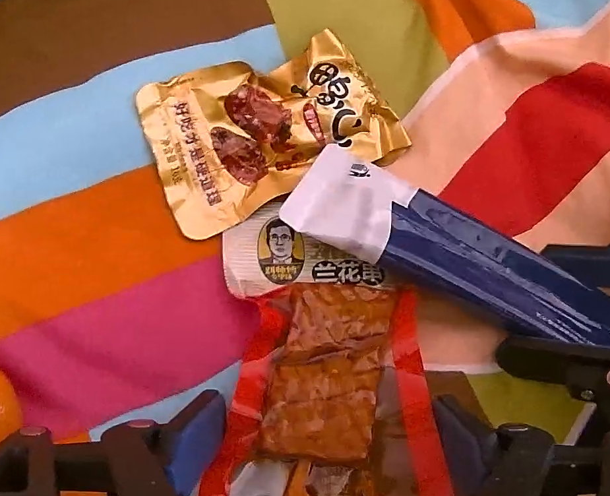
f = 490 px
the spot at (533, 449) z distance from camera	0.087 m
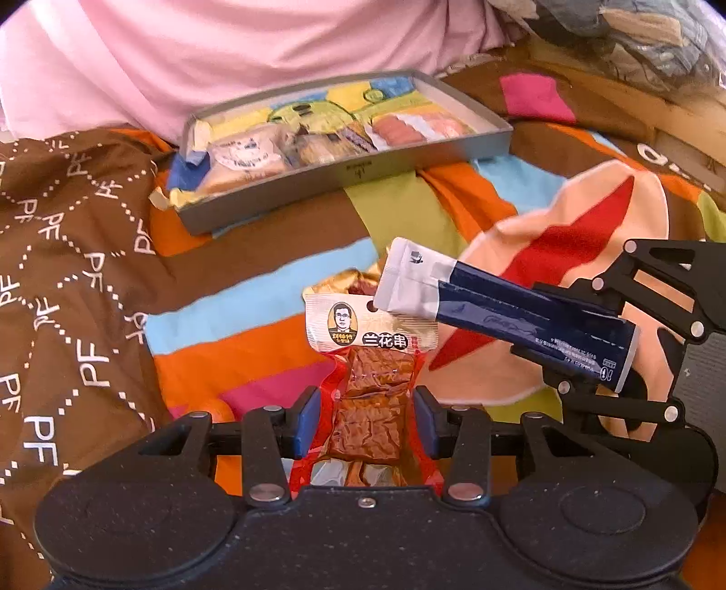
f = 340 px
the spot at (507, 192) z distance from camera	0.305 m
